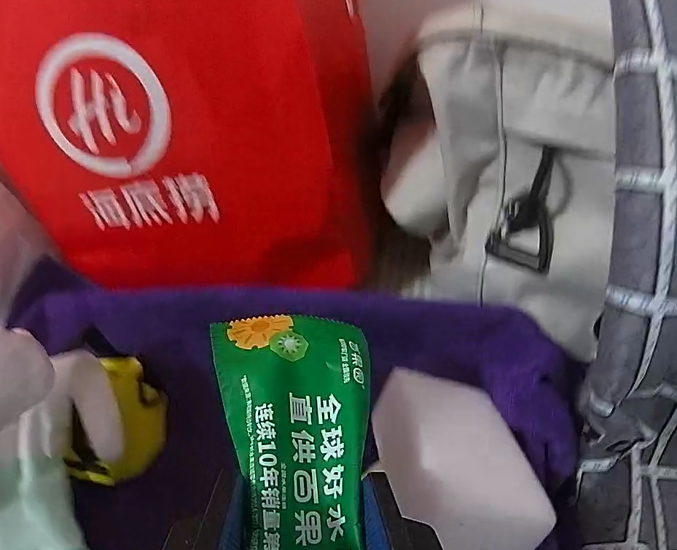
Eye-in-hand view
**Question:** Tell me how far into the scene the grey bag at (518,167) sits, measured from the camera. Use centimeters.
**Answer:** That's 20 cm.

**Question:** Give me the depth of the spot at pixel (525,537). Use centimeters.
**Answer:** 12 cm, roughly.

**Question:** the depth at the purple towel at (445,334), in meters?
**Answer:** Roughly 0.23 m.

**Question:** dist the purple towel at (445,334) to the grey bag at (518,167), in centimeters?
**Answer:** My estimate is 9 cm.

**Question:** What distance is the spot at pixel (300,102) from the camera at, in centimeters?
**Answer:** Looks like 19 cm.

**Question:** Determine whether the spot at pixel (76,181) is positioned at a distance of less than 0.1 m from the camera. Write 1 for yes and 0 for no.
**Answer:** 0

